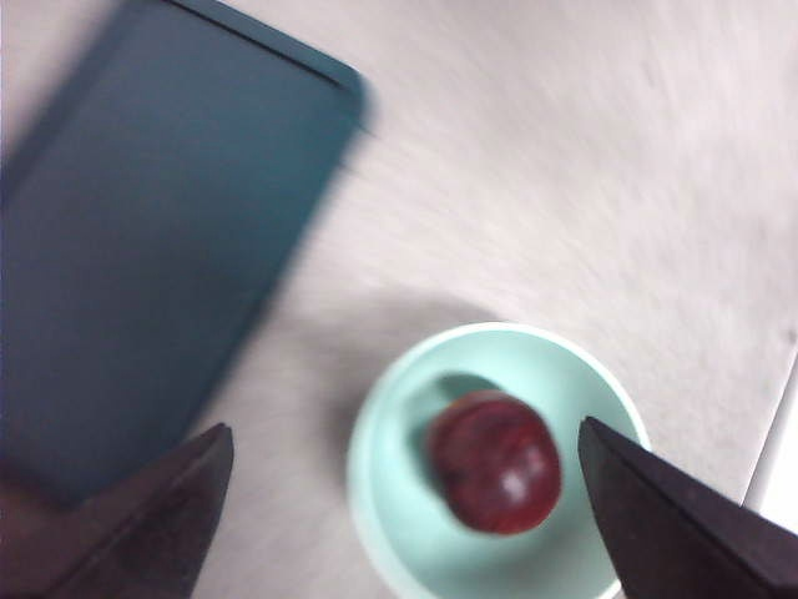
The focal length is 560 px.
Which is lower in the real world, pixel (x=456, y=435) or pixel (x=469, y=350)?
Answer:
It's pixel (x=469, y=350).
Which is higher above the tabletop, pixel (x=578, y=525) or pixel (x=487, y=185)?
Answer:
It's pixel (x=578, y=525).
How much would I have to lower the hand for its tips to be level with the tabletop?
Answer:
The drop is 0.160 m.
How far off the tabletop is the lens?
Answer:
The camera is at 0.287 m.
